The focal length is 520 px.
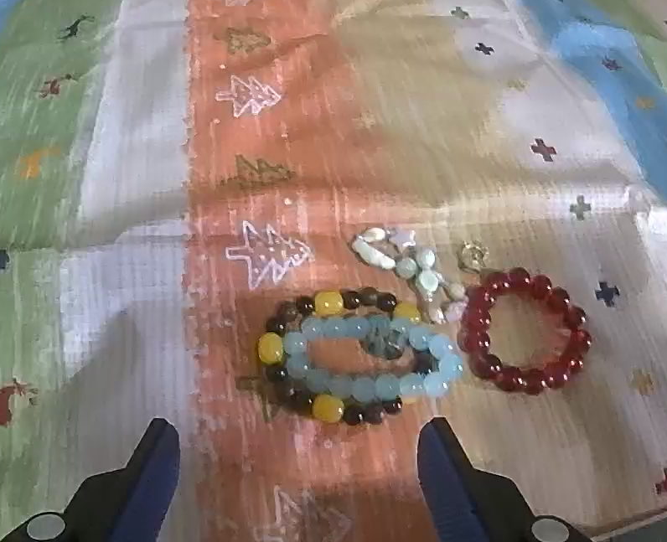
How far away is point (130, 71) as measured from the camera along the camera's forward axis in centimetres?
33.4

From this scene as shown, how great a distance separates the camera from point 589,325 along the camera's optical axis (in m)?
0.261

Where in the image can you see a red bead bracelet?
(528, 340)

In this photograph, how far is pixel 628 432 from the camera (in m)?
0.229

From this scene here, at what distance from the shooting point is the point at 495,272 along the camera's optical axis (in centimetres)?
27.3

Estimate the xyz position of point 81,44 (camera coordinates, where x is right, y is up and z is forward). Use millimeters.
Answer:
(-198, 186, 350)

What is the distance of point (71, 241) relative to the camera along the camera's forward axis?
9.88 inches

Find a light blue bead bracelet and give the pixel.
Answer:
[373,359]

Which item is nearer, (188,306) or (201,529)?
(201,529)

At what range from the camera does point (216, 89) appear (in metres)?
0.329

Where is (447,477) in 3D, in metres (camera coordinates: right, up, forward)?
(0.024, -0.042, 0.098)

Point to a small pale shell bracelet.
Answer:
[411, 263]

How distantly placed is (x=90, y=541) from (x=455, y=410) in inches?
7.58

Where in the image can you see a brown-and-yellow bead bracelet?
[327, 309]

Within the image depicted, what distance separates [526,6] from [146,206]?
1.332ft

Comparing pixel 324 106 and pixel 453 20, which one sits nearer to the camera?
pixel 324 106

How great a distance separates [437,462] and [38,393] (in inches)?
7.68

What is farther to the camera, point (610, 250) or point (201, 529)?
point (610, 250)

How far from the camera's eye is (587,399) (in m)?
0.239

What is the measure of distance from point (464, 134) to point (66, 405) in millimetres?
283

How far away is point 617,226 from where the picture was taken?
292 millimetres
